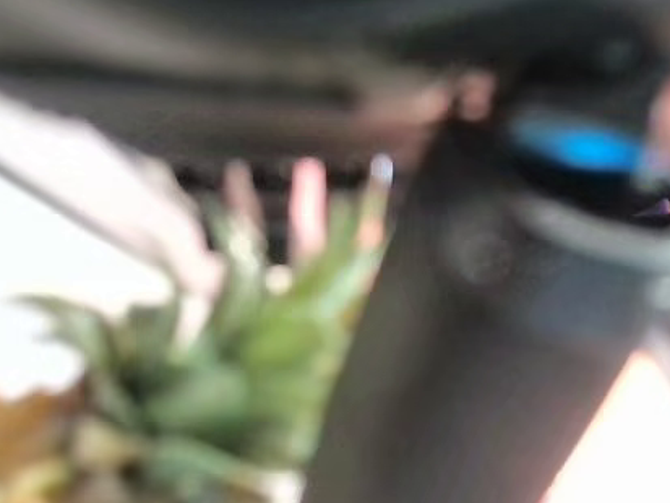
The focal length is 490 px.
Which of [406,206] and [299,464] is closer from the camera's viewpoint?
[406,206]

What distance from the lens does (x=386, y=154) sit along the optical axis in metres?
0.06

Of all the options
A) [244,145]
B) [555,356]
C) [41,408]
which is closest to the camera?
[555,356]

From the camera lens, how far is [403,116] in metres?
0.06

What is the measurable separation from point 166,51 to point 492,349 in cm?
4.2

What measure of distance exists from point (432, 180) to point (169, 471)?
0.248 feet

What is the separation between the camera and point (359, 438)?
0.181 ft

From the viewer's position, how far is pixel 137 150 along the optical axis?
0.07 m

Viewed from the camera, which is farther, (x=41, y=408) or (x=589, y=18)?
(x=41, y=408)

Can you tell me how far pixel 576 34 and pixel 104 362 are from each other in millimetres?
95

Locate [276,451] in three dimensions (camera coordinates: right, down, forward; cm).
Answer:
(-1.2, 4.1, 9.5)

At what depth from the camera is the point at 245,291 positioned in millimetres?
107

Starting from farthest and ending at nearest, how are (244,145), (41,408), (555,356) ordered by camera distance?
(41,408) → (244,145) → (555,356)

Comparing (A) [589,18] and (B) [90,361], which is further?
(B) [90,361]

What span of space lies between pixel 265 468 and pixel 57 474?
0.125ft

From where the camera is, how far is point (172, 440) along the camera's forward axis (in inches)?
3.62

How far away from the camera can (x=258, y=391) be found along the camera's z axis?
0.10 m

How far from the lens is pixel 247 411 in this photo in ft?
0.33

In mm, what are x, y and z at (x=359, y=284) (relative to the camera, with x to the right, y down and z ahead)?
(5, 7, 105)

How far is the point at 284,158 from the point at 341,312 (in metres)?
0.05

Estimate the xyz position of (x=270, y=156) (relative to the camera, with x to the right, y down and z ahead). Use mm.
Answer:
(-9, -12, 67)

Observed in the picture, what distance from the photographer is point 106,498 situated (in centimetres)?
8.5

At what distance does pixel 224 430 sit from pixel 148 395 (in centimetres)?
1.7
